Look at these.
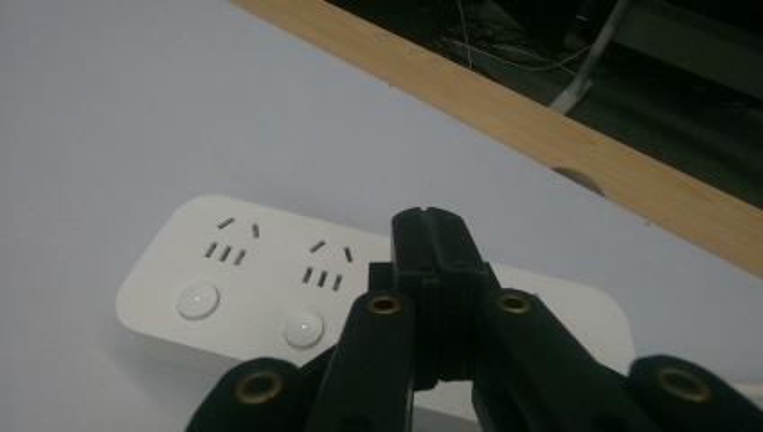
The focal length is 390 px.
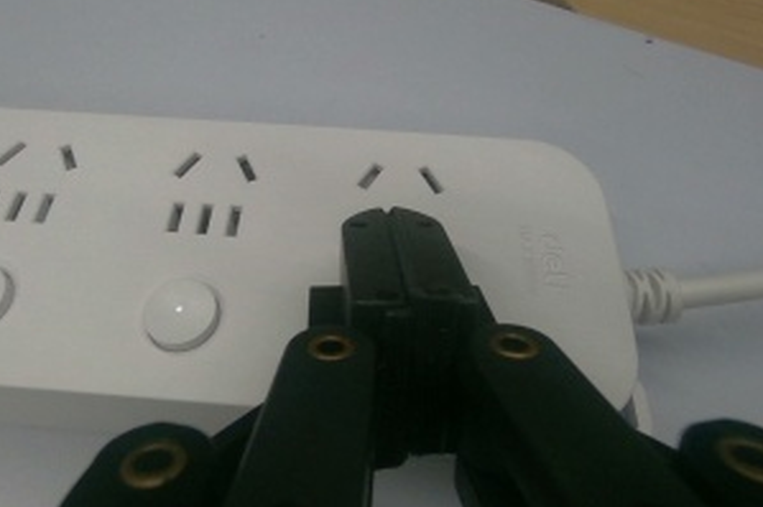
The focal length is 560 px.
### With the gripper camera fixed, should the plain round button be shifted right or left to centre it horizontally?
Right

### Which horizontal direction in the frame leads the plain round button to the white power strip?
Left

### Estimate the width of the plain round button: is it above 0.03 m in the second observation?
No

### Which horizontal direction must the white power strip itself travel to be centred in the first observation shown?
Right

